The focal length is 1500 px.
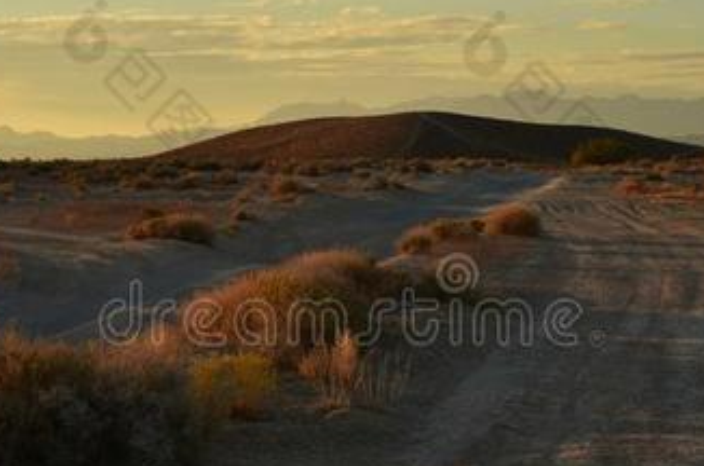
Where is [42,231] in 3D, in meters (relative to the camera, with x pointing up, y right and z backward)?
(0.03, -7.93, -38.50)

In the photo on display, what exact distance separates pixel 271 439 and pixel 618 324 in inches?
340

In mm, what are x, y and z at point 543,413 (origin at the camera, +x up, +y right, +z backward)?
(-1575, 1669, -13081)

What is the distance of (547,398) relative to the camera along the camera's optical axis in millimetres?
13857

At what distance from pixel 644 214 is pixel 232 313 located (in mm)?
33474

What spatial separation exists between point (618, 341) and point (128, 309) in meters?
8.43

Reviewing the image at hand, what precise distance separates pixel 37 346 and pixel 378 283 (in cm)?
1070

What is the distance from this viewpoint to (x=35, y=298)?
2371 cm

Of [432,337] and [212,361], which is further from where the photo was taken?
[432,337]

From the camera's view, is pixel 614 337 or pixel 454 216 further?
pixel 454 216

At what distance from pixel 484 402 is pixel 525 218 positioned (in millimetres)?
23775

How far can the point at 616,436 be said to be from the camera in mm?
11992

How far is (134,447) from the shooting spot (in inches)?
401

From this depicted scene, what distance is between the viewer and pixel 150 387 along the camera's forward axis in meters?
10.5

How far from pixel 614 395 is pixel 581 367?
174 cm

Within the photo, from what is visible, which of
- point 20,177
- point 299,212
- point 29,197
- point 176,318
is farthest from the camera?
point 20,177

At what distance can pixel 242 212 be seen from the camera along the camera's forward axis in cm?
4497

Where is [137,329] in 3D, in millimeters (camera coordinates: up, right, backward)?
(-1301, -2910, -20324)

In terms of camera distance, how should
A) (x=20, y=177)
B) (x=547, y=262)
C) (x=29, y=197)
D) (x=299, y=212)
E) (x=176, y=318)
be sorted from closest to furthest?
1. (x=176, y=318)
2. (x=547, y=262)
3. (x=299, y=212)
4. (x=29, y=197)
5. (x=20, y=177)

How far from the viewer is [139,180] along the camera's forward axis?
68.6m

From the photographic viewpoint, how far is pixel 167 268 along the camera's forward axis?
29.8 meters

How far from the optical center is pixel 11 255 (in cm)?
2880

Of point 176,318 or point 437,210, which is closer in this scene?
point 176,318
